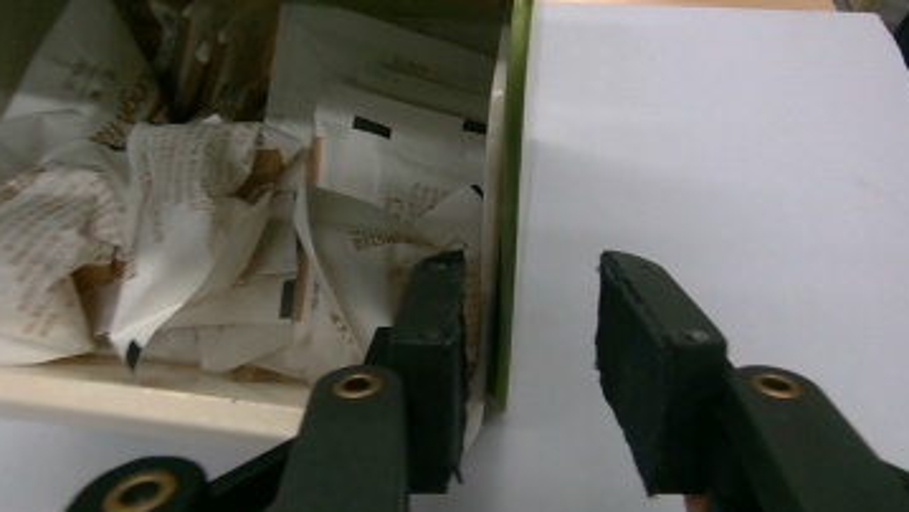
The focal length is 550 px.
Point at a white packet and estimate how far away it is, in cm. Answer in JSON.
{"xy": [36, 224], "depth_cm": 11.8}
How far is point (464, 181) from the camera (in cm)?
13.1
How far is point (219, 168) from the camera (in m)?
0.12
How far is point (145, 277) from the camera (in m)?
0.10
